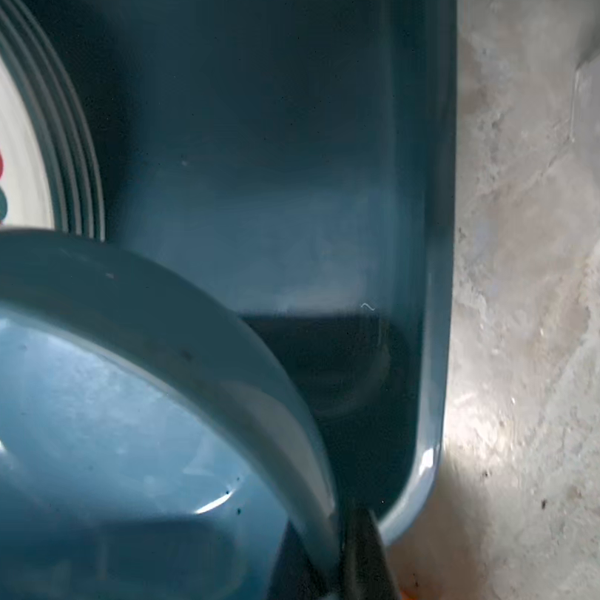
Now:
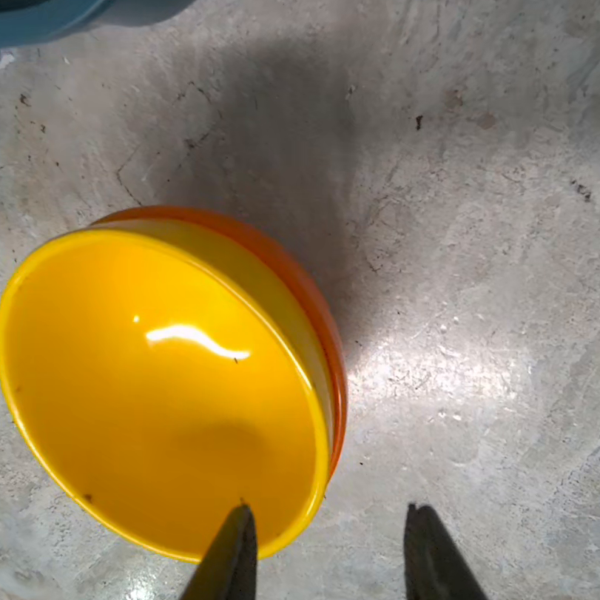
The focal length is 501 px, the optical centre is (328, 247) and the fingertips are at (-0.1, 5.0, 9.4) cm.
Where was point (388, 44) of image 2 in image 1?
[520, 448]
